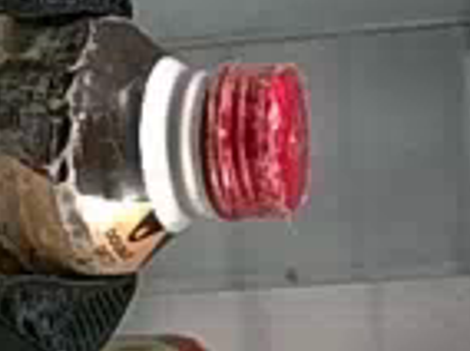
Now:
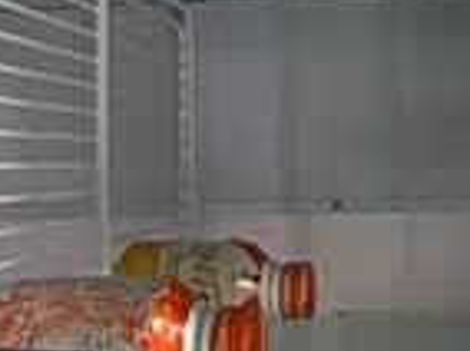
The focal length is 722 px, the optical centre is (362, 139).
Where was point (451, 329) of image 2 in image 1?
out of view
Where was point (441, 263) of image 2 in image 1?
[409, 338]
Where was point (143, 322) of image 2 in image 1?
out of view
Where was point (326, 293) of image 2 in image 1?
out of view
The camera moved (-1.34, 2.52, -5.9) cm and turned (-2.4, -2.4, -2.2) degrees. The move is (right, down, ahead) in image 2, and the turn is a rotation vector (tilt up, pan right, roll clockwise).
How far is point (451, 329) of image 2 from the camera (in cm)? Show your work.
Same point in image 1: out of view, so can't triangulate
Depth by eye ≈ 61.0 cm
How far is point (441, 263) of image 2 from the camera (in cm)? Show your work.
Same point in image 1: (409, 338)
Lens distortion: small
Corrected for the turn = (409, 338) rotated by (2.4, 2.4, 2.2) degrees = (432, 309)
Parallax in y = 309 − 263 = 46 px
Pixels from centre = 309 − 139 = 170 px
Depth = (focal length × move down − pixels from centre × move ahead) / parallax = (722 × 2.52 − 170 × (-5.9)) / 46 = (1819.44 − (-1003)) / 46 = 2822.44 / 46 = 61.4 cm
